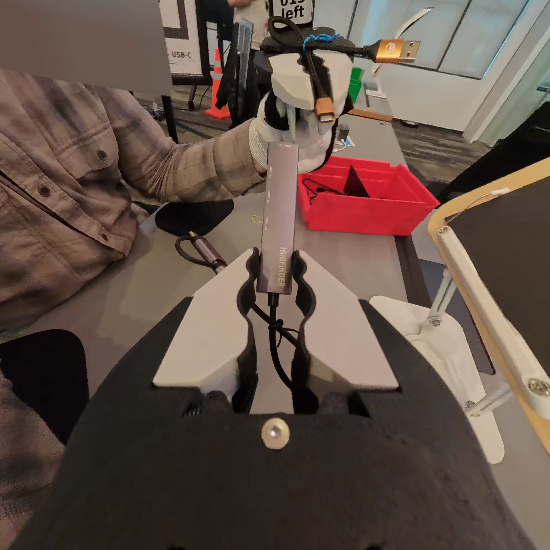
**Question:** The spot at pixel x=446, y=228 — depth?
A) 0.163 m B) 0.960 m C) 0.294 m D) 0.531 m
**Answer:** C

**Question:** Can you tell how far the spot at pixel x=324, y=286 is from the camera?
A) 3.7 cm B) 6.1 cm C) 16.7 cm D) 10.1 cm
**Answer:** D

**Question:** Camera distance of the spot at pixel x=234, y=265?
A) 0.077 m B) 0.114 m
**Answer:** B

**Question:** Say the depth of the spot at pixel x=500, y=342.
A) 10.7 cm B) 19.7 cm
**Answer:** B

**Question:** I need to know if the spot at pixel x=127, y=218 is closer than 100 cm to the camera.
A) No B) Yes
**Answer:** B

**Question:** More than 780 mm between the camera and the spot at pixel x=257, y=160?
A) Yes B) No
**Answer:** B

